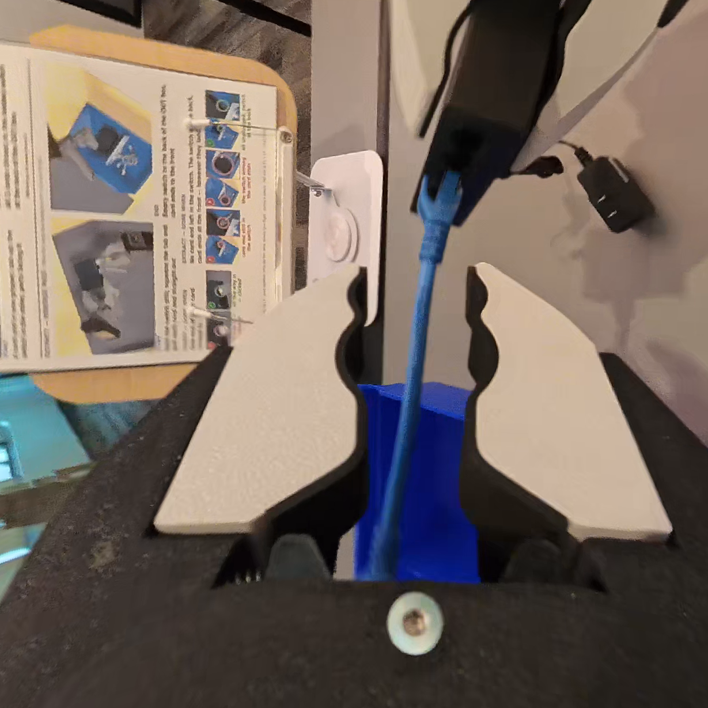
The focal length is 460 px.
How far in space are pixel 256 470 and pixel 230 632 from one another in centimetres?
2.4

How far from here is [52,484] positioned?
501.0cm

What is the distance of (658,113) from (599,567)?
1.224 ft

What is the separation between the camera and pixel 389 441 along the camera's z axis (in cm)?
50.0

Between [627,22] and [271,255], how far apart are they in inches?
16.41

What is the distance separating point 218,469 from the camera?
2.99 inches

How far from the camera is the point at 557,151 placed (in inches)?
14.50

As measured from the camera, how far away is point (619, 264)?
13.41 inches

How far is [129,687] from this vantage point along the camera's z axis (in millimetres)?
52

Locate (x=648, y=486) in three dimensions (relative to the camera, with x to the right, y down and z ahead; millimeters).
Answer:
(44, 19, 65)

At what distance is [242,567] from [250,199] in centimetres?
45.9

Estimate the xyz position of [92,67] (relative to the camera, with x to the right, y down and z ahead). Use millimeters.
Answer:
(-227, -258, 423)

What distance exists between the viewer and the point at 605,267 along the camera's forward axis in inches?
13.79

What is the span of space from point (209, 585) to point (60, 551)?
2.1cm

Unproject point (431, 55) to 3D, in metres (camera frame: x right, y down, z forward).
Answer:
(0.023, -0.087, 0.123)

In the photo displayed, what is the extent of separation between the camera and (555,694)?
47 millimetres

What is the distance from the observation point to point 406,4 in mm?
117
